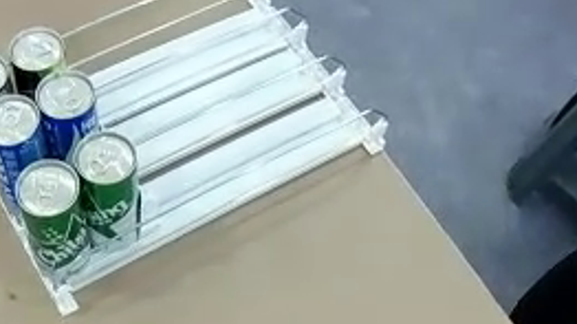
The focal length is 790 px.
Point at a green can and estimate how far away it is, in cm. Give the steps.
Position in the image: (106, 162)
Edges: (81, 192), (137, 178)
Apparent size = sqrt((137 - 81)^2 + (192 - 178)^2) = 58 px
Real size: about 4.9 cm
Distance = focal length * real size / apparent size = 790 * 4.9 / 58 = 66.7 cm
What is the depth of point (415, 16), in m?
2.099
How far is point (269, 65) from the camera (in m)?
0.860
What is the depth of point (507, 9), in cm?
216.5
